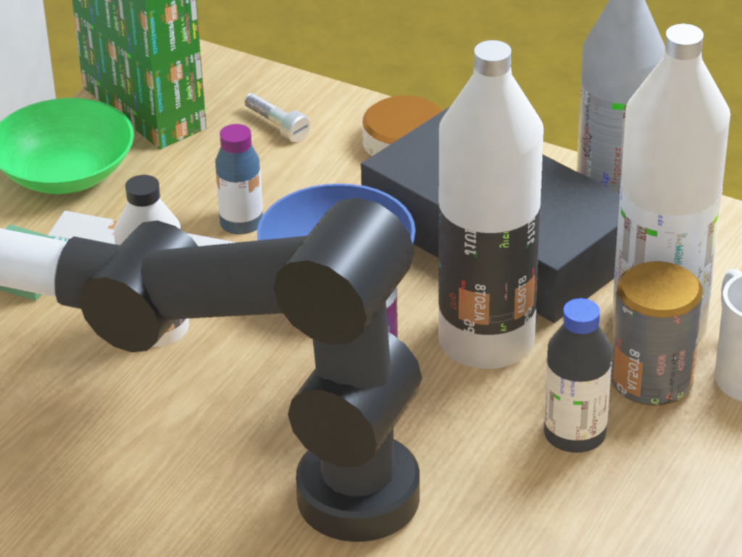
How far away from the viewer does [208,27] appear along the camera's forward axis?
3949 mm

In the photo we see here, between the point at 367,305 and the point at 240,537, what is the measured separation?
276 mm

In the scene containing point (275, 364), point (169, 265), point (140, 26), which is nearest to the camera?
point (169, 265)

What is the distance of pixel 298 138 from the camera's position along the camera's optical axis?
7.282ft

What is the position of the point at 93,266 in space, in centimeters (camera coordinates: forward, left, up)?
(183.7, 23.5, 1.0)

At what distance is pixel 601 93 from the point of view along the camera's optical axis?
6.585 ft

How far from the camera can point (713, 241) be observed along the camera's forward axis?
6.268 ft

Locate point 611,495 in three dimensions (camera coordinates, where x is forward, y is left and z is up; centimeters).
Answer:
(182.3, -20.2, -18.2)

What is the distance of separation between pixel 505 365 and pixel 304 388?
29.5 cm

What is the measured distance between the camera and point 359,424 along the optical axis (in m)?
1.70

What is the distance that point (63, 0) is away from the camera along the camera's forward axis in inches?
158.68

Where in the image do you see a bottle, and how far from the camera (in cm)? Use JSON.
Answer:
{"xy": [577, 380], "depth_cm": 181.1}

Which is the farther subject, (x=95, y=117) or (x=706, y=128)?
(x=95, y=117)

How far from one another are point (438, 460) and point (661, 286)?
24.2cm

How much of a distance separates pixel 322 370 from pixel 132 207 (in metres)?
0.29

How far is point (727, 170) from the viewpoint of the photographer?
358.4 centimetres

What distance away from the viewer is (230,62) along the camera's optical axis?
7.679 feet

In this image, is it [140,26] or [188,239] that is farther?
[140,26]
